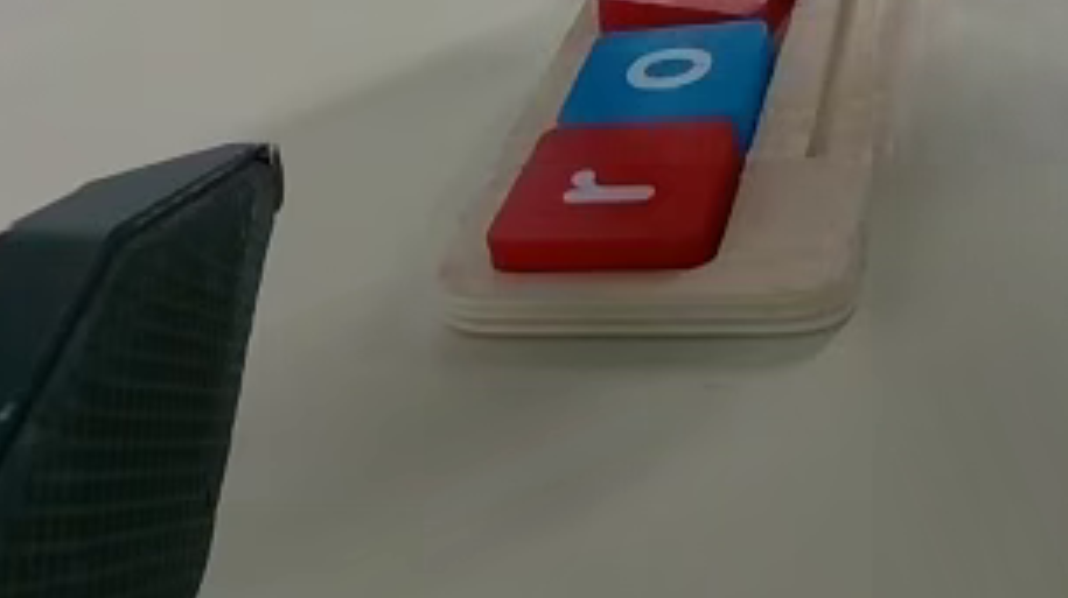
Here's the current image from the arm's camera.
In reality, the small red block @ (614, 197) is 3 centimetres wide.
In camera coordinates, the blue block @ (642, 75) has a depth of 23 centimetres.
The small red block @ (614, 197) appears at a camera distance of 20 centimetres.
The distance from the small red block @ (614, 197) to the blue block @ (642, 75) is 3 centimetres.
